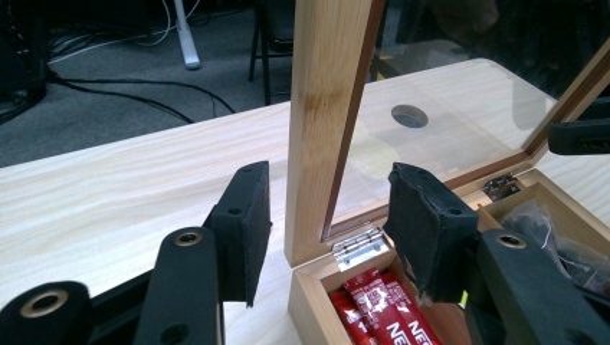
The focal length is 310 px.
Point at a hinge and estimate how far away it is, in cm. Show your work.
Location: (358, 247)
Endpoints: (354, 236), (365, 260)
Span in the image = √((365 − 354)² + (260 − 236)²) = 26 px
Physical span ≈ 1.6 cm
Depth = focal length × physical span ÷ span in the image = 310 × 1.6 ÷ 26 = 19.1 cm
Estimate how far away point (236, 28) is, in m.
1.874
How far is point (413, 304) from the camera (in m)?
0.212
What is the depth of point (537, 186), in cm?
25.7
